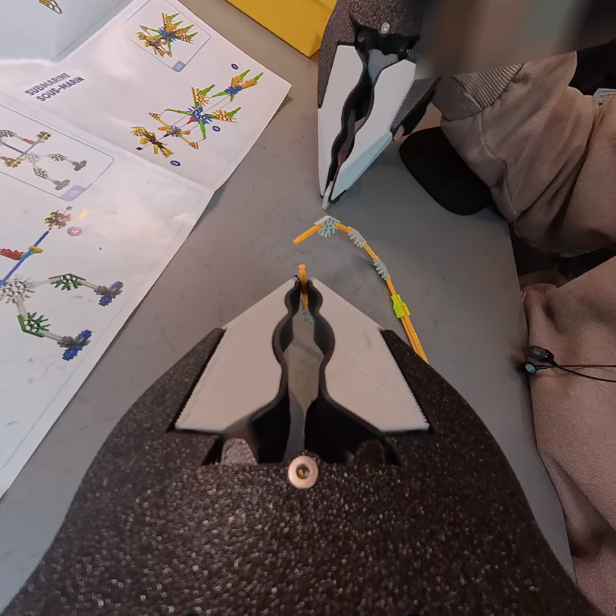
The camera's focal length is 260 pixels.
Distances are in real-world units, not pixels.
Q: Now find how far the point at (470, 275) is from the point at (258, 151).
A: Estimated: 0.243 m.
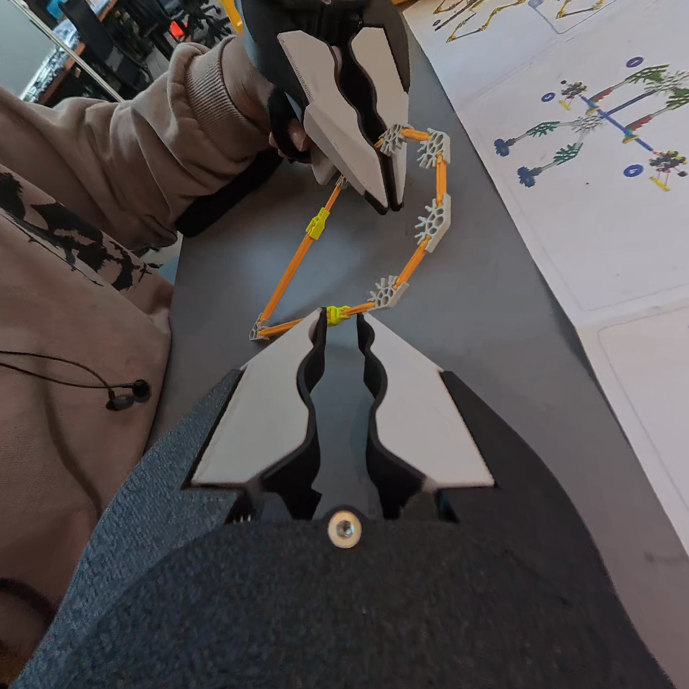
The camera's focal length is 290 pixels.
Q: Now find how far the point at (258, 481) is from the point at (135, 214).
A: Estimated: 0.400 m.
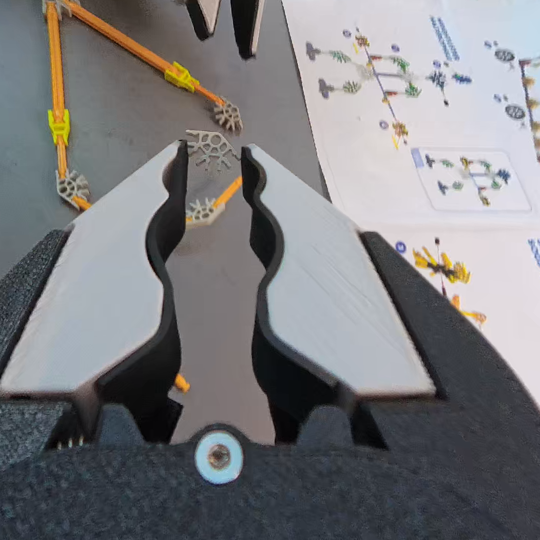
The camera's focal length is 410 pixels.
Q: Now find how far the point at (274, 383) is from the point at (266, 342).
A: Estimated: 0.008 m.
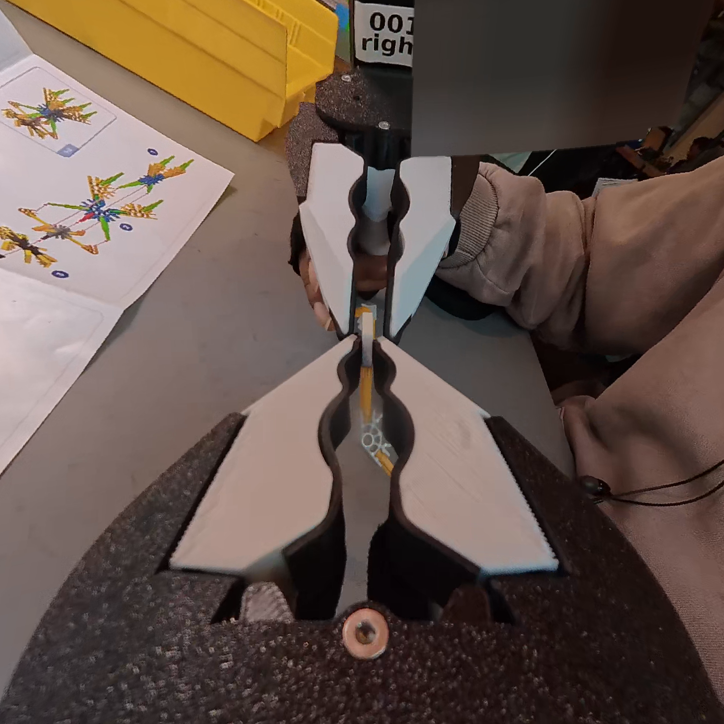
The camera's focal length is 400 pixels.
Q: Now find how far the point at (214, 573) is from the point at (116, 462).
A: Estimated: 0.128 m.
